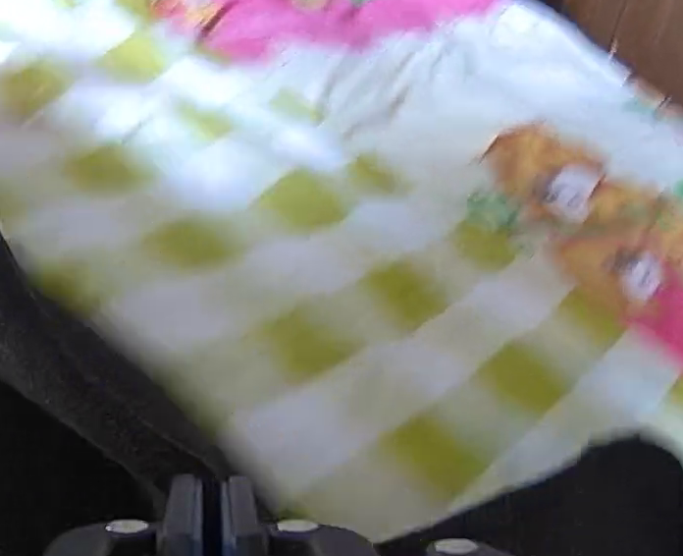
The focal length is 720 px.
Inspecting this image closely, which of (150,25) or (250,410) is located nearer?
(250,410)

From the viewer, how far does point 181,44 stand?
0.70 metres

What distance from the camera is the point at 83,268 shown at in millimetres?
450

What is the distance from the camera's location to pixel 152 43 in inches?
25.62

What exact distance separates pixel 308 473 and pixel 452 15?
34.24 inches

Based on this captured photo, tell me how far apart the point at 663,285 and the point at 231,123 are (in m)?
0.41

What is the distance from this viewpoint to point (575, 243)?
651 mm

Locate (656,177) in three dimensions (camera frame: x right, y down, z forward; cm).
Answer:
(39.6, -12.6, 85.2)

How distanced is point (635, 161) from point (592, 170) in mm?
120

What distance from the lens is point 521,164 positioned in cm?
74.9

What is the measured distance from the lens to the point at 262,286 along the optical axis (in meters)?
0.48

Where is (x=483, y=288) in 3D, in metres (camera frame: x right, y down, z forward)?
(0.108, 0.007, 0.554)

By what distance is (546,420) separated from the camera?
1.486 ft

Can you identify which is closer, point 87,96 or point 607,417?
point 607,417

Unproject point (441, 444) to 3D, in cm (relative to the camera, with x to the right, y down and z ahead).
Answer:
(5.9, 9.4, 41.4)

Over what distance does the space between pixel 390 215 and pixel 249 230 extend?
0.13m

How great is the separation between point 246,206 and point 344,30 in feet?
1.40

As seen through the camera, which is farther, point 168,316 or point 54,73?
point 54,73

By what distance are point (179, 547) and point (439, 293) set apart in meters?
0.45

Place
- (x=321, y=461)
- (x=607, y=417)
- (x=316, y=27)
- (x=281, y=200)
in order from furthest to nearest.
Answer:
(x=316, y=27), (x=281, y=200), (x=607, y=417), (x=321, y=461)

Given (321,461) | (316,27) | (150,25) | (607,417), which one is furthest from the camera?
(316,27)

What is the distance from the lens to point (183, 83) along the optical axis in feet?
2.06

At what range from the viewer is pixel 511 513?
36.6cm
